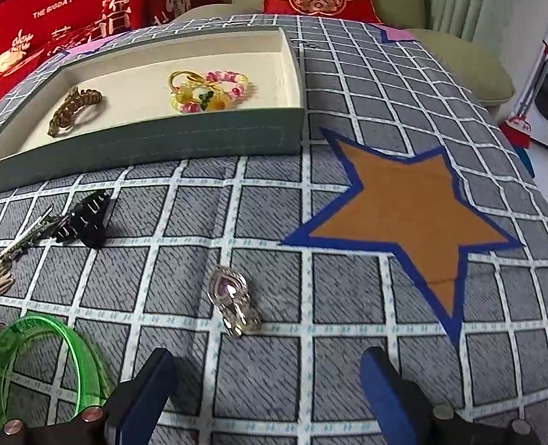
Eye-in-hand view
how much farther the grey-green tray near (137, 151) is than the spot at (418, 291): 45mm
the spot at (110, 430) camera range: 55mm
closer to viewer the spot at (23, 326) vs the spot at (198, 175): the spot at (23, 326)
